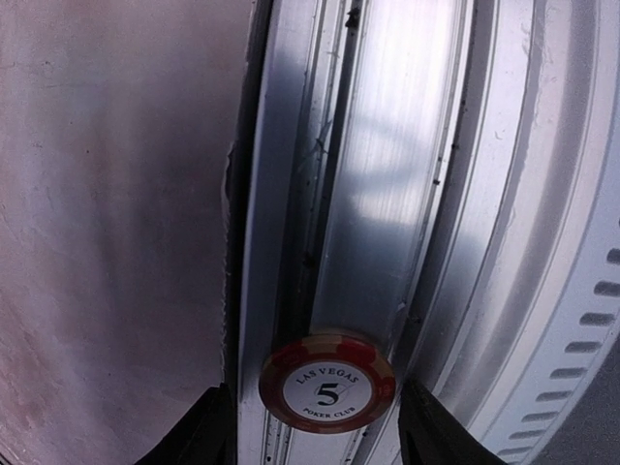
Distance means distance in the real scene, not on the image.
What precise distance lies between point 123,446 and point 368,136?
159 millimetres

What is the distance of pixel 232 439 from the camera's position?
101 millimetres

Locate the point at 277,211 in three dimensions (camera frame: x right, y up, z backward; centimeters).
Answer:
(-0.8, 0.5, -7.7)

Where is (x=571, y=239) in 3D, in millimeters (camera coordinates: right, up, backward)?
(69, -2, -73)

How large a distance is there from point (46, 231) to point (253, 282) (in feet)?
0.22

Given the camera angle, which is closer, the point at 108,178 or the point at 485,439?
the point at 108,178

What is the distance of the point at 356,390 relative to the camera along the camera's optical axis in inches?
3.39

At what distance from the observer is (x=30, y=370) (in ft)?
0.35

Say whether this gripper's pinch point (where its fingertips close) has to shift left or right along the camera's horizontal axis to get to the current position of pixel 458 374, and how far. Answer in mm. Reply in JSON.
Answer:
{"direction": "right", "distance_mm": 42}

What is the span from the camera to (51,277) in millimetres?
88

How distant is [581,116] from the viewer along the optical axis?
6.2 cm

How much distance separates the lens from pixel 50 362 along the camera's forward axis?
103mm

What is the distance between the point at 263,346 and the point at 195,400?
37 mm

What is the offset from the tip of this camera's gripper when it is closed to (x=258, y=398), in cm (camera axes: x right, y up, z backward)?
(-1.8, -0.1, -0.4)

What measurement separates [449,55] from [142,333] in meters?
0.11

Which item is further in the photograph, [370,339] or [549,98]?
[370,339]

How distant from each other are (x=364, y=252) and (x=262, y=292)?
0.03m

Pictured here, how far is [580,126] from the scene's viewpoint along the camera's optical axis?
0.06 m

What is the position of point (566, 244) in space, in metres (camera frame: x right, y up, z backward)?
(0.068, -0.003, -0.073)

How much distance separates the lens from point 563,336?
0.271 ft

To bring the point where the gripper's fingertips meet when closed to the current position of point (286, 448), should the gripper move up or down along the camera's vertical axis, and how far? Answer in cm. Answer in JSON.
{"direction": "down", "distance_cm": 2.6}

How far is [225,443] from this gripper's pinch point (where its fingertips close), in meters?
0.03

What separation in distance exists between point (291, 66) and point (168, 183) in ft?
0.13

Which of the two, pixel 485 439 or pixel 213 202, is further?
pixel 485 439

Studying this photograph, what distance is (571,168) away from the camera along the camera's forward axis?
6.7cm
